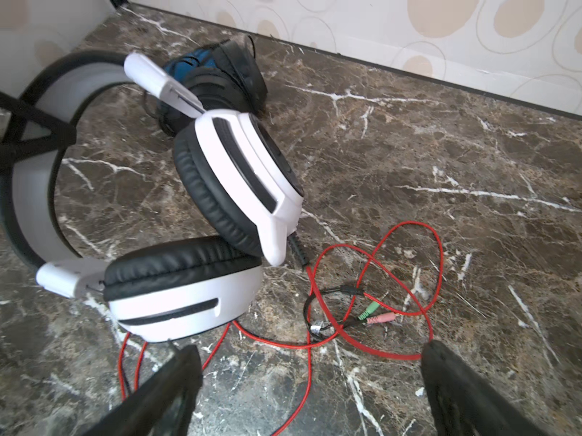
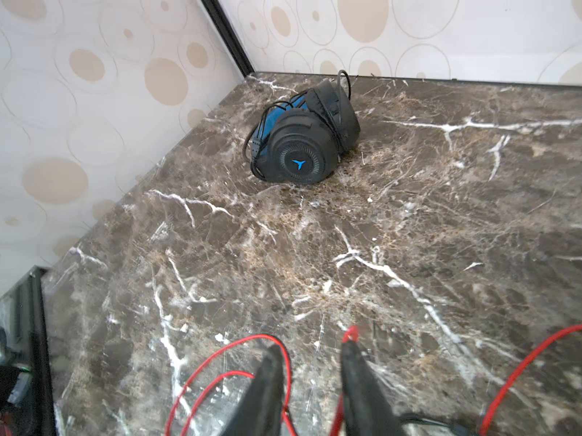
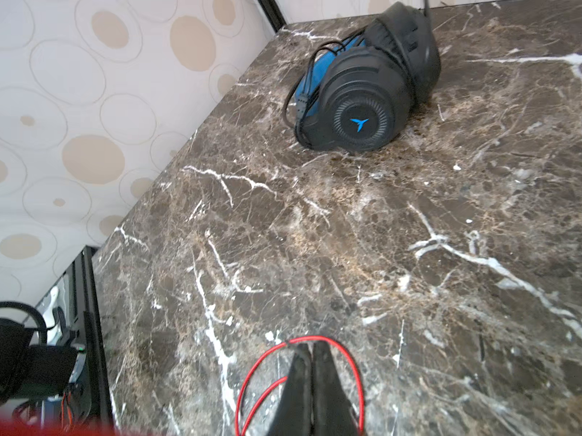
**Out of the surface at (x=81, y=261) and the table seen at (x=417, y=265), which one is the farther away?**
The surface at (x=81, y=261) is the farther one.

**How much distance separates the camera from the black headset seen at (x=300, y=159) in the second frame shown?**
Estimated at 33.1 cm.

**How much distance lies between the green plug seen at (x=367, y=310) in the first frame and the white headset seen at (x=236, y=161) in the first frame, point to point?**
Roughly 23.8 cm in a straight line.

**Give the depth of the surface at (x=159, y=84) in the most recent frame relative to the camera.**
Approximately 59.8 cm.

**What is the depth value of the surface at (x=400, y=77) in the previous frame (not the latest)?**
About 44.9 cm.

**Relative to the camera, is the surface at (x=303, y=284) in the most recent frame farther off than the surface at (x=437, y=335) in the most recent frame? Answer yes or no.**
yes

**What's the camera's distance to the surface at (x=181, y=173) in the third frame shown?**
I'd say 55.0 cm.

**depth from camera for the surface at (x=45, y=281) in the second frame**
Its depth is about 57.7 cm.

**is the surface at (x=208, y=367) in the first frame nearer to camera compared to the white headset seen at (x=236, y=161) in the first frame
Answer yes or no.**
no

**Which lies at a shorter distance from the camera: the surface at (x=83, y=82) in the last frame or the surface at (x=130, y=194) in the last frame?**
The surface at (x=83, y=82) in the last frame is nearer.

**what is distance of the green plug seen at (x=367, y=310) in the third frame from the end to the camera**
Estimated at 29.4 cm.

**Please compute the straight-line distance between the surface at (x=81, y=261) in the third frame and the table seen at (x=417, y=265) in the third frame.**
Close to 71.4 cm.

